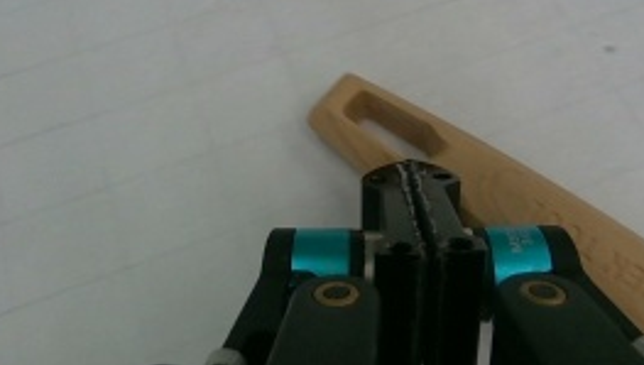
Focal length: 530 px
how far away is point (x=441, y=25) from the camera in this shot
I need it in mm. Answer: 131 mm
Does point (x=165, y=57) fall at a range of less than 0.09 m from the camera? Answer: No
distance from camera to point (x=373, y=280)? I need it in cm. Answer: 8 cm
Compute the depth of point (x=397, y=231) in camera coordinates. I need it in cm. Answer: 8 cm
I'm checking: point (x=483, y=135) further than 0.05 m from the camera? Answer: Yes
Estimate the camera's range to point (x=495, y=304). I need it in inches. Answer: 3 in
